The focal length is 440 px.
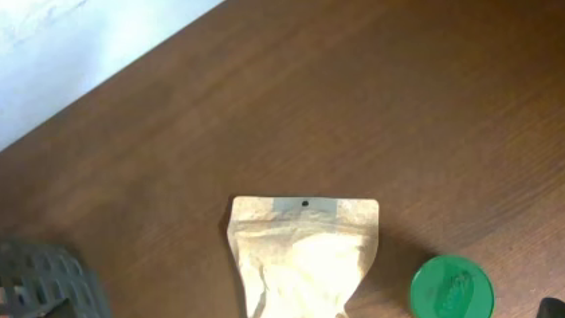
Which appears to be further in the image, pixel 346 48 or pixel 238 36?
pixel 238 36

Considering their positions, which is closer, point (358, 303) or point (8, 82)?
point (358, 303)

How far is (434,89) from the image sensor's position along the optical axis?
1.566 feet

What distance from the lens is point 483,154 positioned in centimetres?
44.4

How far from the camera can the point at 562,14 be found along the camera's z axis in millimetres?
466

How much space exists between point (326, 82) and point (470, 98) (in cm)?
16.2

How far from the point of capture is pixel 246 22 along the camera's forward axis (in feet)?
1.849

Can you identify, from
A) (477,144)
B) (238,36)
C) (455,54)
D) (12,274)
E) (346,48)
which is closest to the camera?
(12,274)

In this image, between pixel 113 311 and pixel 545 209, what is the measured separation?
1.544 ft

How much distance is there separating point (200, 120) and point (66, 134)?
0.605ft

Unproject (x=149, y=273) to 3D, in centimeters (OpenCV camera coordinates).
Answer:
(-14.8, 12.8, 49.6)

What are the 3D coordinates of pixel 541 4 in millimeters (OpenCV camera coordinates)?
(295, -176, 475)

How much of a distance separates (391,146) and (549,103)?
17.2 centimetres

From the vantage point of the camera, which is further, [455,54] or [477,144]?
[455,54]

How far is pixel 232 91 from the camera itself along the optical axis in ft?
1.765

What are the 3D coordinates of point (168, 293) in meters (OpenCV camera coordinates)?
(-0.124, 0.147, 0.484)

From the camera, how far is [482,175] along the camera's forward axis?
0.438 metres

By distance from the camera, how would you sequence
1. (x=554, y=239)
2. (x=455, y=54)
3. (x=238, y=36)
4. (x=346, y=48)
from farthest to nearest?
(x=238, y=36) > (x=346, y=48) > (x=455, y=54) > (x=554, y=239)

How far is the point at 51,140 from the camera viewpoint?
0.582 meters

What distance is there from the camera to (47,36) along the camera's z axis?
0.492 m

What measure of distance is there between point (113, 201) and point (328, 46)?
0.318m

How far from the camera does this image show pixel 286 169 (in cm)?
49.2

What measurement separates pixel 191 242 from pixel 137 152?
0.136m
